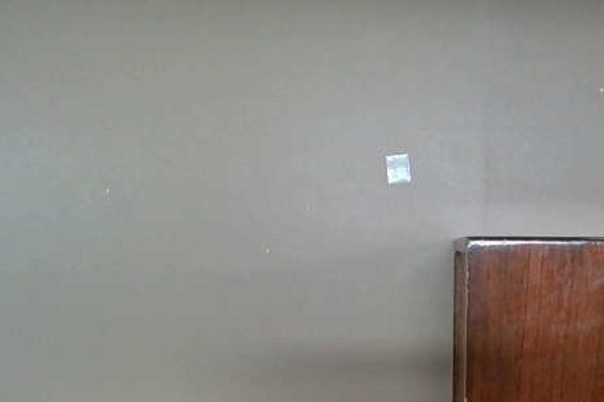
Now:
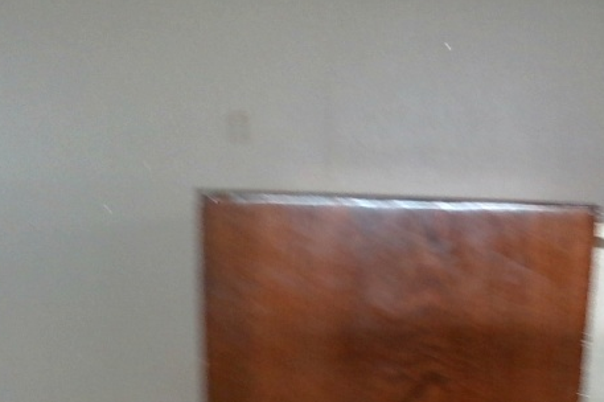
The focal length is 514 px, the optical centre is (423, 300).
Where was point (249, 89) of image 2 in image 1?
[410, 133]
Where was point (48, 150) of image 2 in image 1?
[210, 196]
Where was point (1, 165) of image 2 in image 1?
[165, 214]
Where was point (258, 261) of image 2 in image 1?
[523, 301]
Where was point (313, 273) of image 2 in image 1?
[576, 310]
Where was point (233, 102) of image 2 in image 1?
[395, 146]
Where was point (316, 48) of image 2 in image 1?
[476, 93]
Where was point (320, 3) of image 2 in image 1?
[480, 51]
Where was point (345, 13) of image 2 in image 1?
[504, 61]
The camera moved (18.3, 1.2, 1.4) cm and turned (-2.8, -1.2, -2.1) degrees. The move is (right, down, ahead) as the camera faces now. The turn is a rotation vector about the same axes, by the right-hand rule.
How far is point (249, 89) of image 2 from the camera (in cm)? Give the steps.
In image 1: (410, 133)
Lens distortion: small
Without the rotation = (410, 133) rotated by (2.8, 1.2, 2.1) degrees = (427, 105)
Shift in x = 427 - 249 = 178 px
Pixels from centre = 427 - 423 = 4 px
Depth = (focal length * move right - pixels from centre * move ahead) / shift = (514 * 18.3 - 4 * 1.4) / 178 = (9406.2 - 5.6) / 178 = 9400.6 / 178 = 52.8 cm
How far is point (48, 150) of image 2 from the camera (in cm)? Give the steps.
In image 1: (210, 196)
Lens distortion: small
Without the rotation = (210, 196) rotated by (2.8, 1.2, 2.1) degrees = (225, 163)
Shift in x = 225 - 48 = 177 px
Pixels from centre = 225 - 423 = -198 px
Depth = (focal length * move right - pixels from centre * move ahead) / shift = (514 * 18.3 - (-198) * 1.4) / 177 = (9406.2 - (-277.2)) / 177 = 9683.4 / 177 = 54.7 cm
